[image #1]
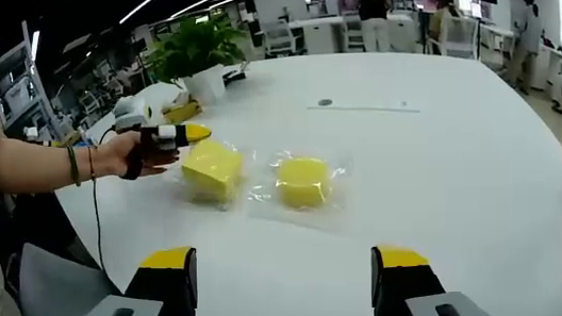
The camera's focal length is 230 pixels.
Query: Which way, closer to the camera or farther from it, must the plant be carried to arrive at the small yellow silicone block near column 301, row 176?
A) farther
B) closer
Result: B)
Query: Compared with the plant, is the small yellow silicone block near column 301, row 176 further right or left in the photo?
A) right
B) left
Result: A)
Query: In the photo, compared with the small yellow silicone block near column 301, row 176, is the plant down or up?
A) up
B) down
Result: A)
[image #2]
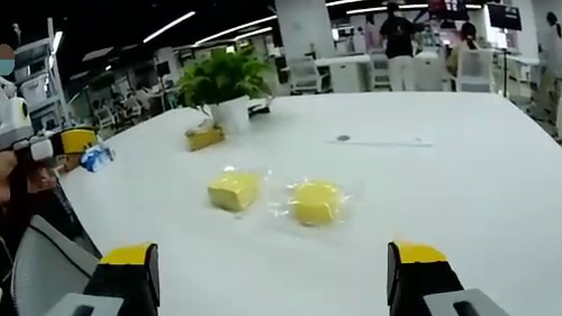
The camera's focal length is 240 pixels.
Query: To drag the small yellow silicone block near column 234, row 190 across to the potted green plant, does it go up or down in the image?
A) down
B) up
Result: B)
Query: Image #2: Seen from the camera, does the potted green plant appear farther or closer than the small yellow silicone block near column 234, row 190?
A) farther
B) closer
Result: A)
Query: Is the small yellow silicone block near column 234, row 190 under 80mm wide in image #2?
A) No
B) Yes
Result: A)
